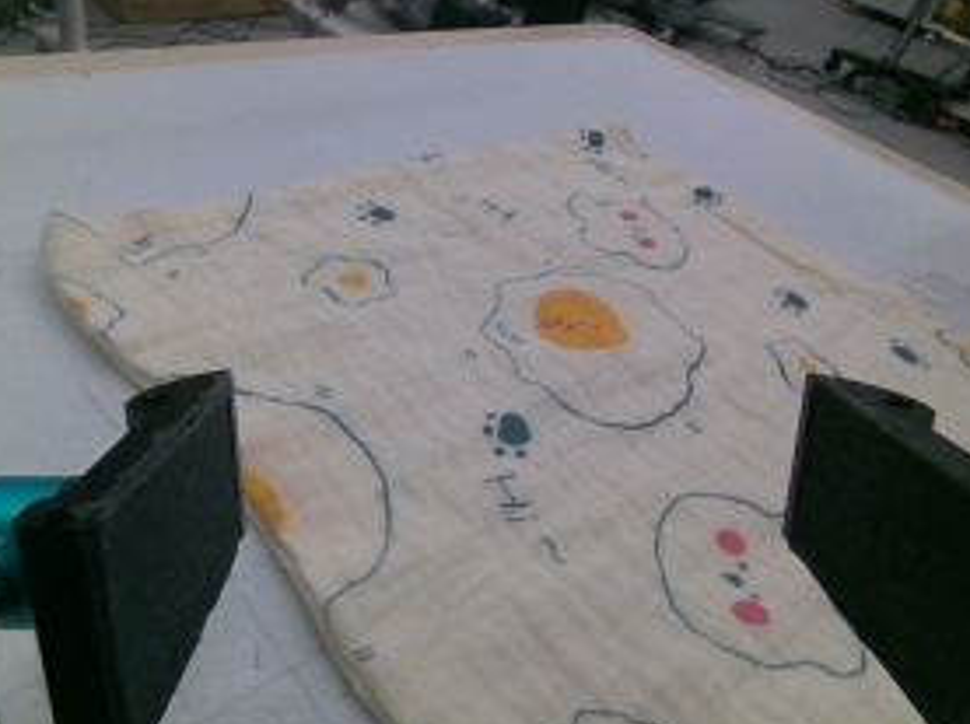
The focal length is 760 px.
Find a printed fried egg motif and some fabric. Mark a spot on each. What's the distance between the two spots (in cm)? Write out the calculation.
Printed fried egg motif: at (586, 337), depth ≈ 25.8 cm
Fabric: at (520, 334), depth ≈ 25.2 cm
Offset across the image ≈ 2.3 cm
Depth offset = 25.8 − 25.2 = 0.6 cm
Straight-line distance = √(offset across the image² + depth offset²) = √(2.3² + 0.6²) = 2.4 cm
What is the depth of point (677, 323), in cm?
27.6
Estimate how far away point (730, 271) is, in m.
0.315
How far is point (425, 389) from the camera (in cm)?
22.1
